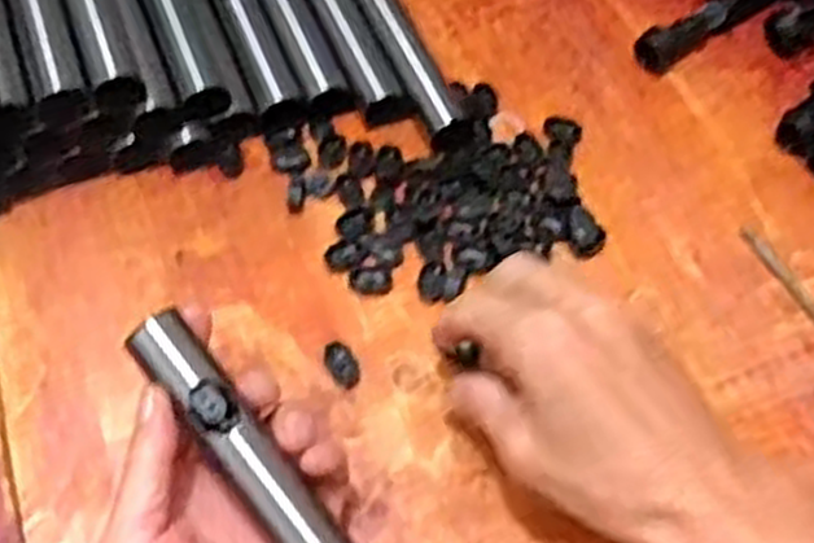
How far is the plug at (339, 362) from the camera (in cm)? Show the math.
Opposite edges: (328, 343), (354, 386)
True size ≈ 2.4 cm
Apparent size = √((354 − 328)² + (386 − 343)²) = 50 px
Focal length ≈ 1030 px
Distance = focal length × true size ÷ apparent size = 1030 × 2.4 ÷ 50 = 49.4 cm
